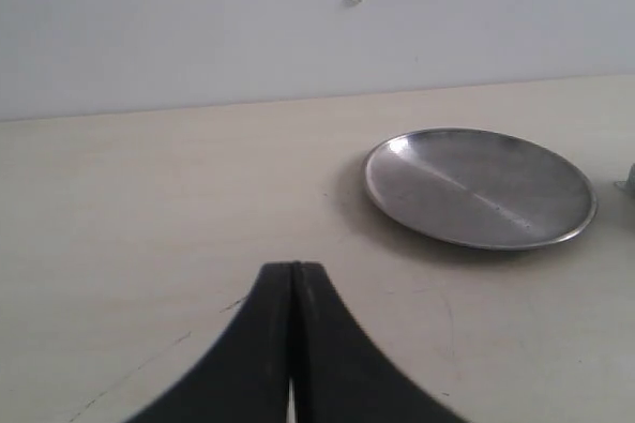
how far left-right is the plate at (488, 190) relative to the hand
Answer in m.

right: 0.185

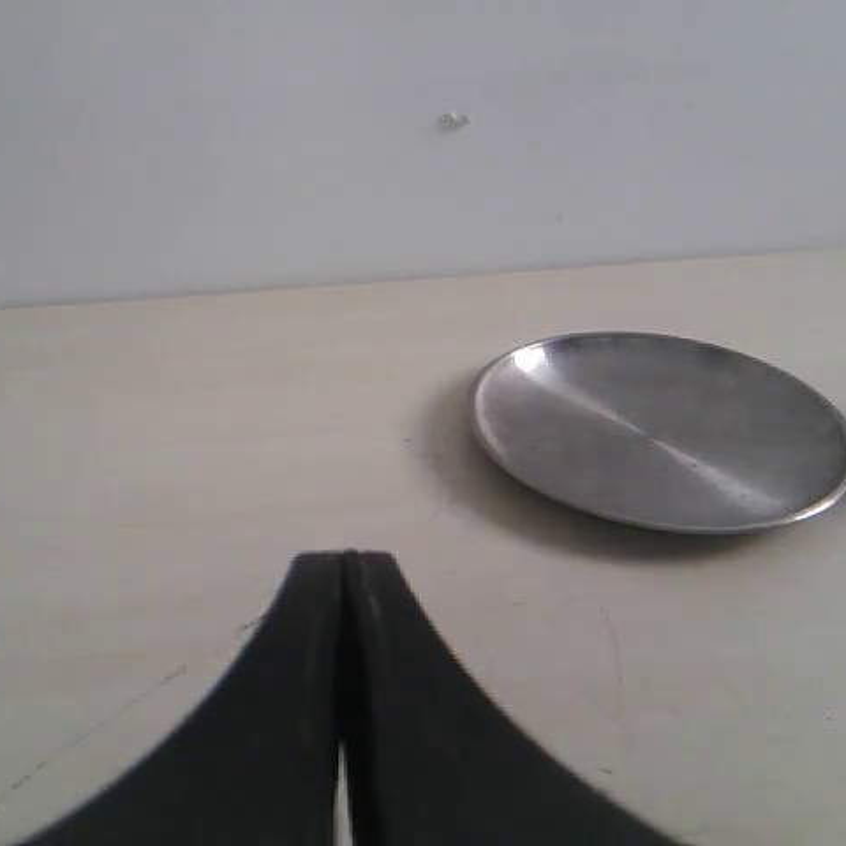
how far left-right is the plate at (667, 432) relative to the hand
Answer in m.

right: 0.185

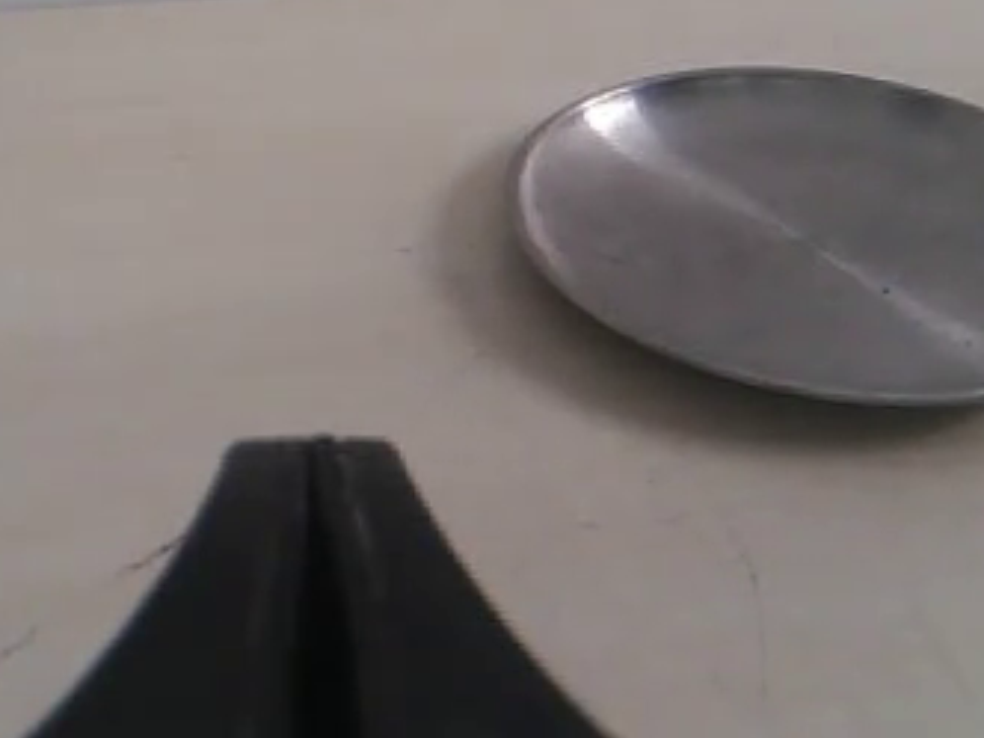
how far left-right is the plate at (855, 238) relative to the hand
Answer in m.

right: 0.185

